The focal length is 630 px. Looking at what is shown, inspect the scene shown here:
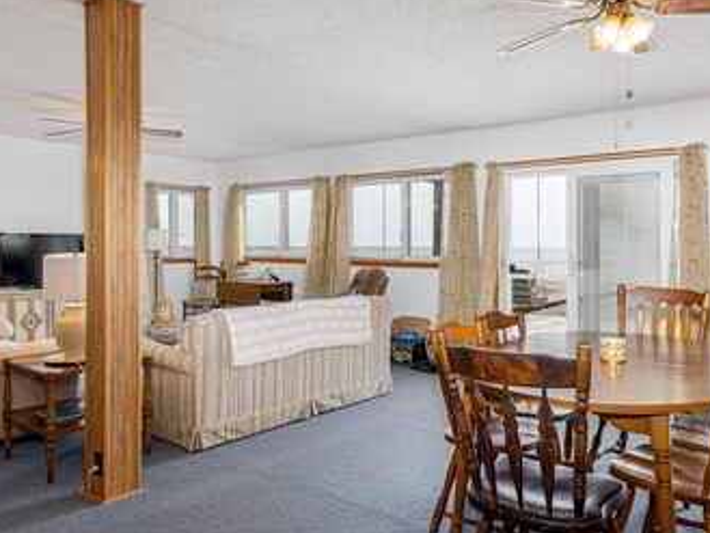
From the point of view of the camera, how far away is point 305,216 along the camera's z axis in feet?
28.4

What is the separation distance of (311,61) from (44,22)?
1.65 m

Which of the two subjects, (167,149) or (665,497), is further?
(167,149)

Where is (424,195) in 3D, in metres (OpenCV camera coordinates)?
(0.81, -0.85, 7.40)

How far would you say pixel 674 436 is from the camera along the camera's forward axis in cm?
273

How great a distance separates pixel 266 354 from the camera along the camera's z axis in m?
4.23

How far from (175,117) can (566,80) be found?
12.1 feet

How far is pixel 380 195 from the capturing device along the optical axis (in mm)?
7788

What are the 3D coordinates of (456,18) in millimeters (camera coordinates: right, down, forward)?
(563, -1382, 3435)

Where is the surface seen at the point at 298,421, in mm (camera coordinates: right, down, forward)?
(-396, 1089, 4515)

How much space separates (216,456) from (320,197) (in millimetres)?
4782

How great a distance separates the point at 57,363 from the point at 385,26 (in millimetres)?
2663

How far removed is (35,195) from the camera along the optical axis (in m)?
7.50

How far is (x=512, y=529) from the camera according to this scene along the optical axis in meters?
2.59

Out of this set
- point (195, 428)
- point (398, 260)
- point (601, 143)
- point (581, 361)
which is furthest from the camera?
point (398, 260)

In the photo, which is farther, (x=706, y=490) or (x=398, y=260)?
(x=398, y=260)

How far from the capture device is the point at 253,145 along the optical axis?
26.3ft

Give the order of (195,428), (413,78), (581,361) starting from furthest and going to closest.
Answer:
(413,78) > (195,428) > (581,361)

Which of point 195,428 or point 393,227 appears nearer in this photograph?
point 195,428

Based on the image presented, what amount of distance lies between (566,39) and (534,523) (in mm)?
2893

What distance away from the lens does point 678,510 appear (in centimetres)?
306

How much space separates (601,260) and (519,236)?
0.90 metres

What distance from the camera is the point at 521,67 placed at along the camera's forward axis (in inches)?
173
